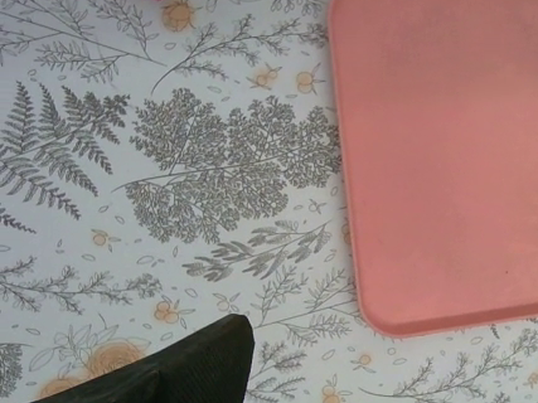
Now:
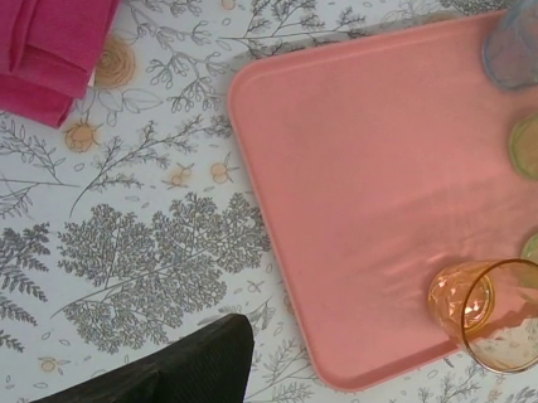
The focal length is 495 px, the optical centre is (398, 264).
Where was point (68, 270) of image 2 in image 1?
[138, 147]
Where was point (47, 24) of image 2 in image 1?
out of view
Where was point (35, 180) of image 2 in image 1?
[126, 50]
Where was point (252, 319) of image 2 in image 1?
[306, 240]
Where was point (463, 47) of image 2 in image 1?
out of view
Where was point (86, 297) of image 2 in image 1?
[149, 179]
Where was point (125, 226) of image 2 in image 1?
[202, 115]
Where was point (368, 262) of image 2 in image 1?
[435, 207]
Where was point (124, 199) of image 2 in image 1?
[206, 88]
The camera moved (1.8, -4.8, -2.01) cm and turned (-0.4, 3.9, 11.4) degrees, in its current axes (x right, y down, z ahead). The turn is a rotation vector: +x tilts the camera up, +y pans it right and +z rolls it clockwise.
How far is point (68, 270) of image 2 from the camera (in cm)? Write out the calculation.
Match in image 1: (138, 147)
Lens distortion: small
Corrected for the turn = (138, 147) rotated by (0.4, -3.9, -11.4) degrees = (74, 198)
Disparity in y = 198 - 270 = -72 px
Pixels from centre = 198 - 264 = -66 px
Depth = (focal length × move down - pixels from centre × move ahead) / disparity = (495 × (-4.8) - (-66) × (-2.01)) / (-72) = (-2376 - 132.66) / (-72) = -2508.66 / (-72) = 34.8 cm
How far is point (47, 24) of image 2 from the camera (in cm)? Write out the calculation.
Match in image 1: out of view, so can't triangulate
Depth by eye ≈ 29.7 cm
